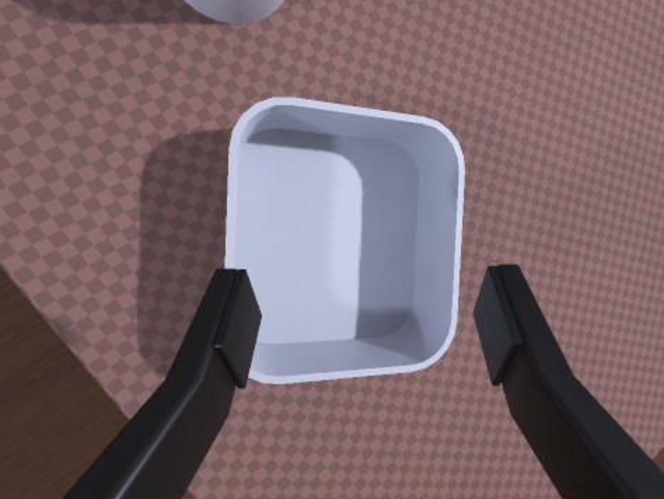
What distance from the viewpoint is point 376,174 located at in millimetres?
281

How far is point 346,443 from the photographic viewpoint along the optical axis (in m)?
0.298

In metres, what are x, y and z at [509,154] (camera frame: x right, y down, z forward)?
(0.158, -0.085, 0.311)

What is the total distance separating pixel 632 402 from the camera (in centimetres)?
37.1

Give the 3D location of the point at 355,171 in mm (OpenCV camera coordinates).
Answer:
(19, -60, 277)

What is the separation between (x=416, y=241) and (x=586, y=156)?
0.652ft

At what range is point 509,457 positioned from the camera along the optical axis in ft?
1.107

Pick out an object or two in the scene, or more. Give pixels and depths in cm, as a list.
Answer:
- bin (345, 237): 28.0 cm

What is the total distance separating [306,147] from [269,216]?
0.056m

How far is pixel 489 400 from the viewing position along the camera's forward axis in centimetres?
32.7

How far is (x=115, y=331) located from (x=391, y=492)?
246mm

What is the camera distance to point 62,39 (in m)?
0.231

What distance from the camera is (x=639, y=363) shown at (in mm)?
370

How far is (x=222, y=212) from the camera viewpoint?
261 mm
